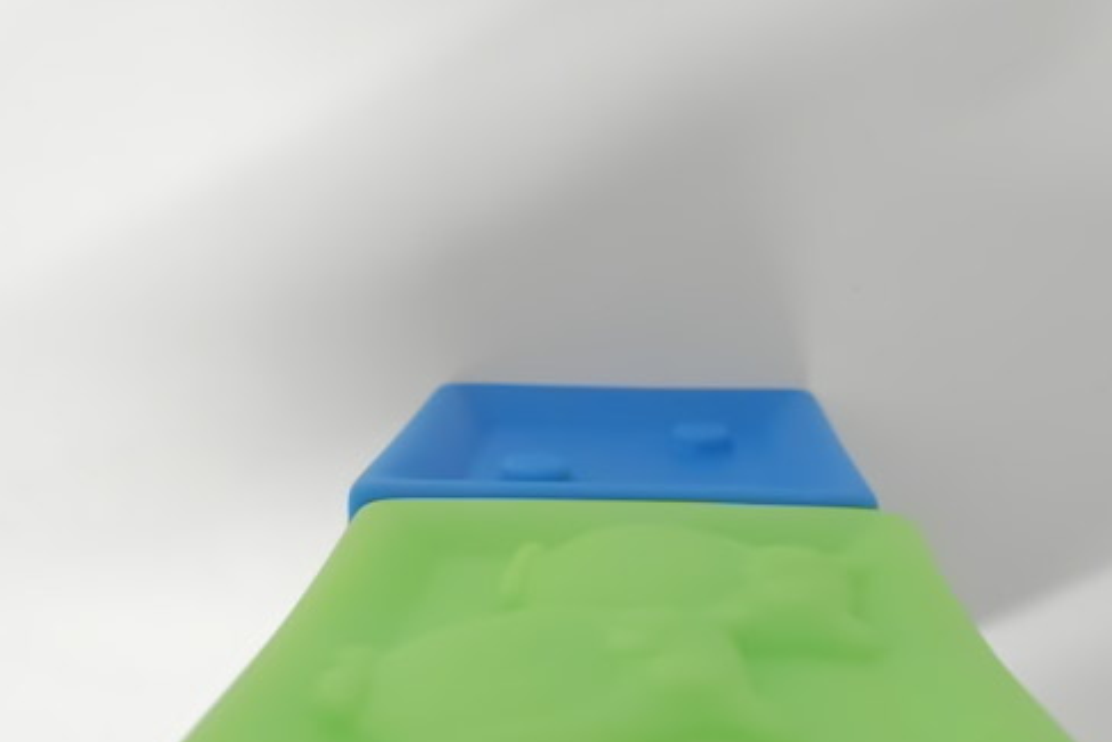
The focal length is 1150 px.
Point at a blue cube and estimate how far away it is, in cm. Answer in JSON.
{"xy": [761, 446], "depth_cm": 14.7}
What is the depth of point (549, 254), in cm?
16.2
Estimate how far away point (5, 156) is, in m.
0.159
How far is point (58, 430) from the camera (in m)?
0.170
